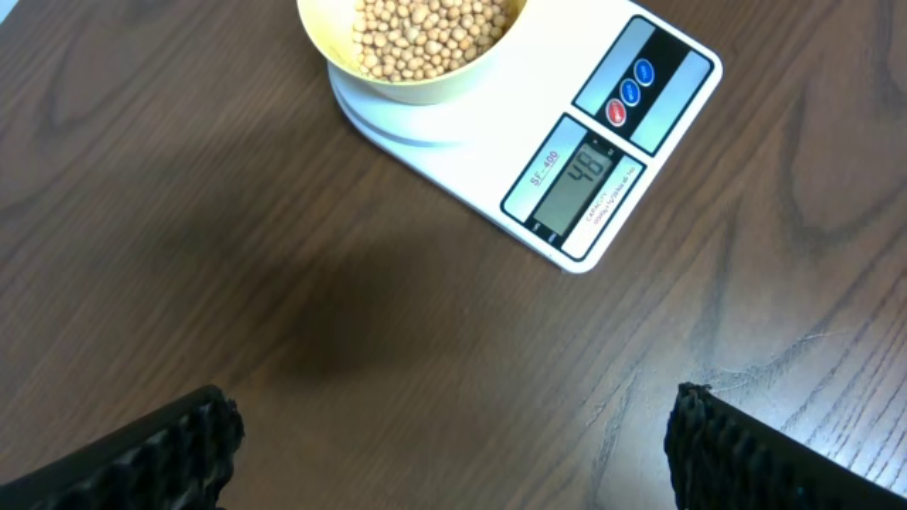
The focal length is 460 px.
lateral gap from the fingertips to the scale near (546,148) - 2.0 inches right
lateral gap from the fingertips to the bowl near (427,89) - 0.5 inches left
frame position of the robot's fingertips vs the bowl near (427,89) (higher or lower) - lower
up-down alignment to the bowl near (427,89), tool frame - 1.8 inches up
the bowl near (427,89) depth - 8.7 inches
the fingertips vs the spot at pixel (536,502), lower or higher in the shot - higher
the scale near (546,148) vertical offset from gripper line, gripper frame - 0.5 inches up
